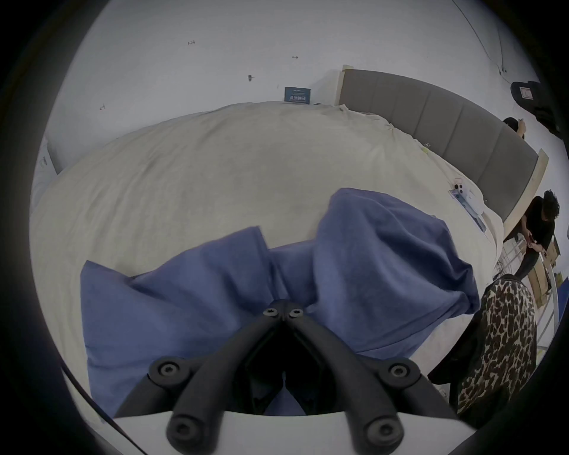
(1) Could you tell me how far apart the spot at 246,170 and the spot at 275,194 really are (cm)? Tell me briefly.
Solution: About 7.7 cm, straight-line.
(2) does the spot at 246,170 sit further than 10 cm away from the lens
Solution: Yep.
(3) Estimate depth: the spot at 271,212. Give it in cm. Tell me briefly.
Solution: Somewhere near 20.2 cm.
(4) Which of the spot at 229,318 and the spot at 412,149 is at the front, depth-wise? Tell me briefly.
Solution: Looks like the spot at 229,318.
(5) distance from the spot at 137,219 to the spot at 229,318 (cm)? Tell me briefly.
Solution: Just about 19.3 cm.
